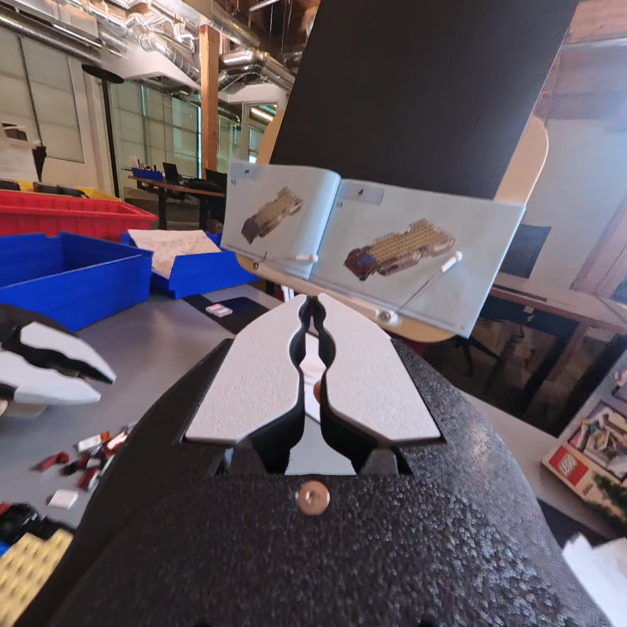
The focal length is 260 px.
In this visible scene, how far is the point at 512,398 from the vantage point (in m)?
1.773

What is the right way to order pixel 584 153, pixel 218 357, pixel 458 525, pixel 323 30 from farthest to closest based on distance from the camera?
pixel 584 153
pixel 323 30
pixel 218 357
pixel 458 525

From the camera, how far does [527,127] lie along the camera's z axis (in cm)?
23.9

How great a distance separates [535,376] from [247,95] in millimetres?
5834

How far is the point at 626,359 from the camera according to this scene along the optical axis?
276 millimetres

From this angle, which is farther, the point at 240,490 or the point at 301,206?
the point at 301,206

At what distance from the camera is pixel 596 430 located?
29.2 cm

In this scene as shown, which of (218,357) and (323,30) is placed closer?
(218,357)

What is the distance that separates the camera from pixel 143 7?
370.3cm

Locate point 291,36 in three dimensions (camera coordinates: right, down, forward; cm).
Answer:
(-31.3, -393.2, 373.3)

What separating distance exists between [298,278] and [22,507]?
302mm

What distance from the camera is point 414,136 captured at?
0.283 metres

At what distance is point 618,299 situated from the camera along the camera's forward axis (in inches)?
68.59

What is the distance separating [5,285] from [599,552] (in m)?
0.882

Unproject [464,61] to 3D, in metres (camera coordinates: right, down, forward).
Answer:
(0.152, -0.252, 0.263)

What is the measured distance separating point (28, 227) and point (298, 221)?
2.173ft

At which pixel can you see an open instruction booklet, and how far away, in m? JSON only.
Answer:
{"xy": [373, 237], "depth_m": 0.297}

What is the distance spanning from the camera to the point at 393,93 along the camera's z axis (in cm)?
29.5
